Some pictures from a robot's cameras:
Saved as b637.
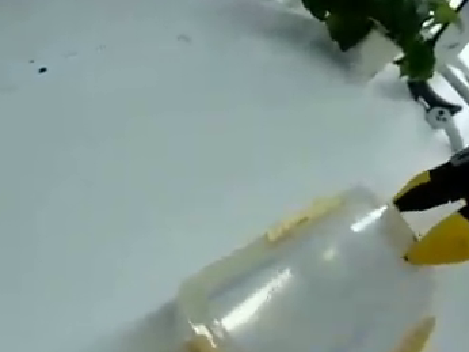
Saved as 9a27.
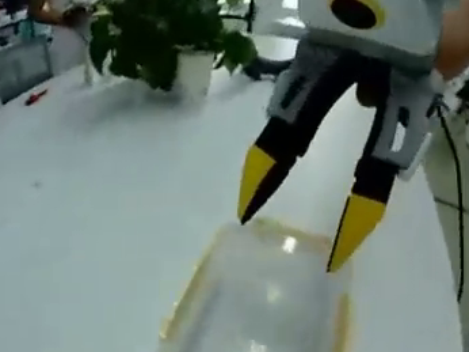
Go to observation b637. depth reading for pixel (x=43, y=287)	15 cm
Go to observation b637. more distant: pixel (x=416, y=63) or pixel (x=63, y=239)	pixel (x=416, y=63)
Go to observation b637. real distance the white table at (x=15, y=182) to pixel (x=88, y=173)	7 cm
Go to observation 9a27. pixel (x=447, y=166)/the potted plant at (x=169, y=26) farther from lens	pixel (x=447, y=166)
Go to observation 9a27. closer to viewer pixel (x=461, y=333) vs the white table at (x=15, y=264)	pixel (x=461, y=333)
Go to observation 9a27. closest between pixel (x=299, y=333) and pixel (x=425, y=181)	pixel (x=299, y=333)
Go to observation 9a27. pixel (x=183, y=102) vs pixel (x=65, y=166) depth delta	20 cm
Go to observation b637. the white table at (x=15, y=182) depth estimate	19 cm
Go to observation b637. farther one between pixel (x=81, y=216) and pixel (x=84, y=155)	pixel (x=84, y=155)
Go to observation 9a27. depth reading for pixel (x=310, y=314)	23 cm
